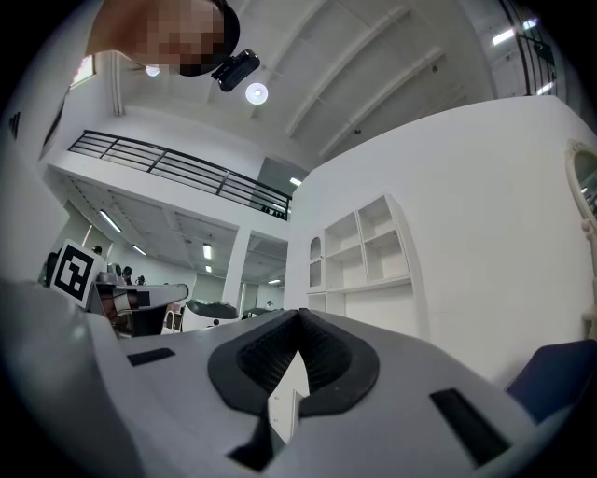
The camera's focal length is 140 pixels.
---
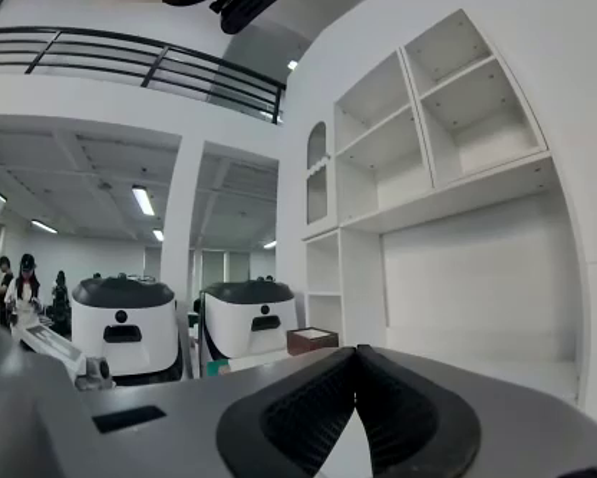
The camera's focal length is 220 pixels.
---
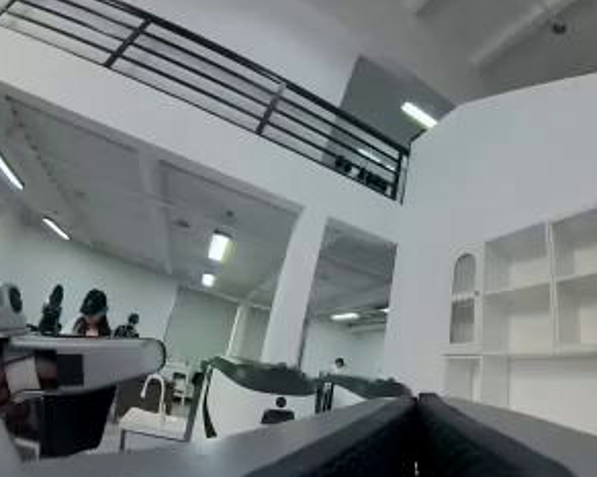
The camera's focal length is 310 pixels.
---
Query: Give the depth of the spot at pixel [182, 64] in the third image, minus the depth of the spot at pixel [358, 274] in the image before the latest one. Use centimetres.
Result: 205.7 cm
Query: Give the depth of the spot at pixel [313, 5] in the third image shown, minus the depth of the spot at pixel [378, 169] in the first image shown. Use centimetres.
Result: 223.4 cm
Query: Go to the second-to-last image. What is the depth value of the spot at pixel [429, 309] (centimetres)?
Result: 65.8 cm
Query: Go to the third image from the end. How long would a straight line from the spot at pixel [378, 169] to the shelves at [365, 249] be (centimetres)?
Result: 96.6 cm
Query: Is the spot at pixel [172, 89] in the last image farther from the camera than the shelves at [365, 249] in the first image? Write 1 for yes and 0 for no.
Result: 1
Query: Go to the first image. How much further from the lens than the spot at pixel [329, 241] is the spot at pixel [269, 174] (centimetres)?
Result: 286.6 cm
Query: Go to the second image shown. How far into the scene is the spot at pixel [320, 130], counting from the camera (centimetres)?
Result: 99.5 cm
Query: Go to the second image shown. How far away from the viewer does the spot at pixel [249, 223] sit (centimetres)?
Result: 491.0 cm
